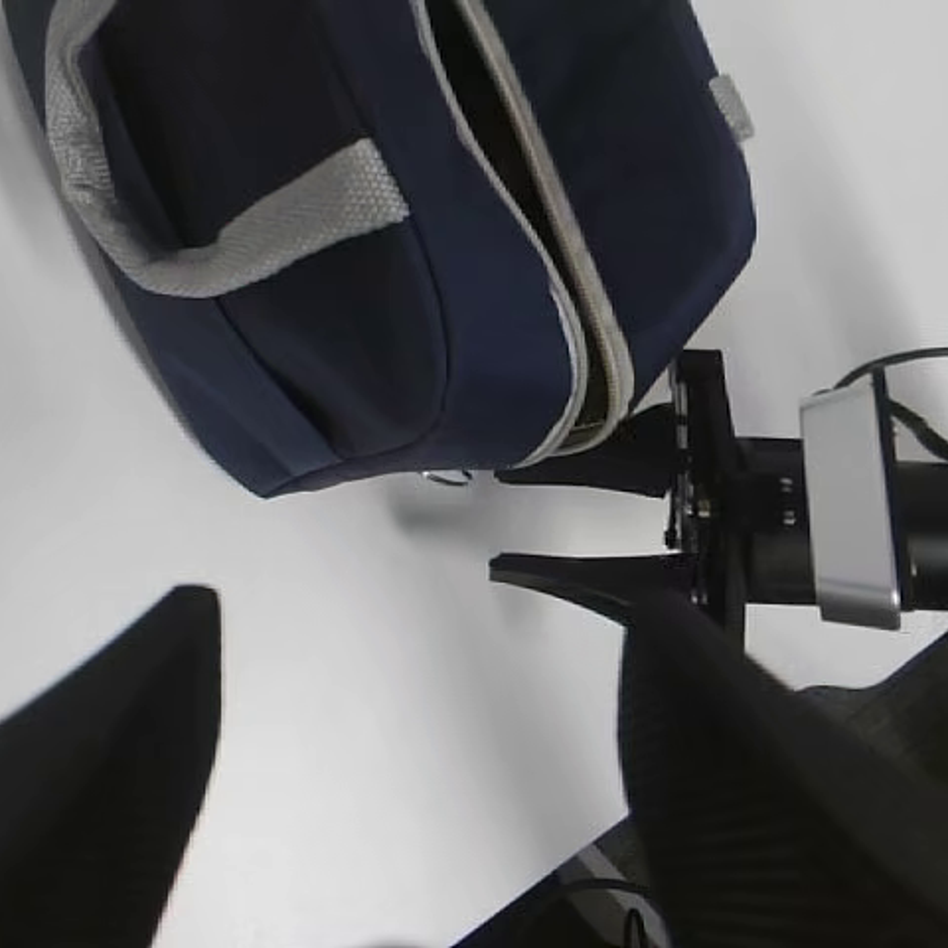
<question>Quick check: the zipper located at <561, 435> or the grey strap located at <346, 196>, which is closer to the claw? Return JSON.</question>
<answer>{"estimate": "grey strap"}</answer>
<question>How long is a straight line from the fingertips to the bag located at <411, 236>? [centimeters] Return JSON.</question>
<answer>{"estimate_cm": 11.5}</answer>
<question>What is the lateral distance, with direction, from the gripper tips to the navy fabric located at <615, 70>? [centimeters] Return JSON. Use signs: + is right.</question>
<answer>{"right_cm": 5.0}</answer>
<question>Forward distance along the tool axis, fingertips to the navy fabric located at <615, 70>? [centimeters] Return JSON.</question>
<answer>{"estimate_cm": 17.6}</answer>
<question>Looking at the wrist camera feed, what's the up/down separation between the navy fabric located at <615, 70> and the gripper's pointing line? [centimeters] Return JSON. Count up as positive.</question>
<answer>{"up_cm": 7.2}</answer>
